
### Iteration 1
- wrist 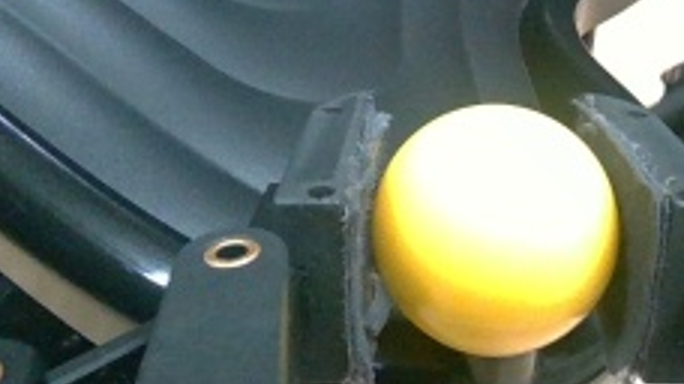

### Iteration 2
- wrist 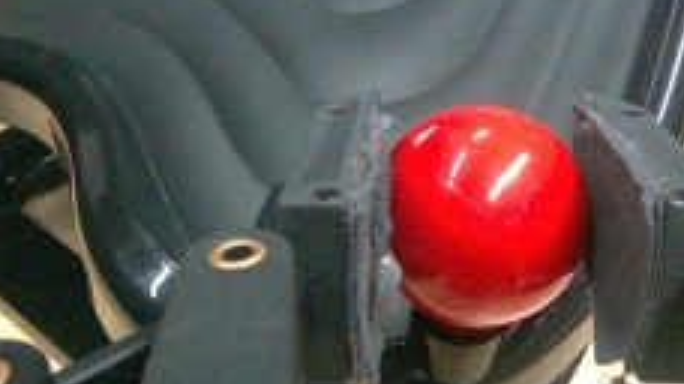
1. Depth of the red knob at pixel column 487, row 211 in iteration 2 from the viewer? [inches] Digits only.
3.5
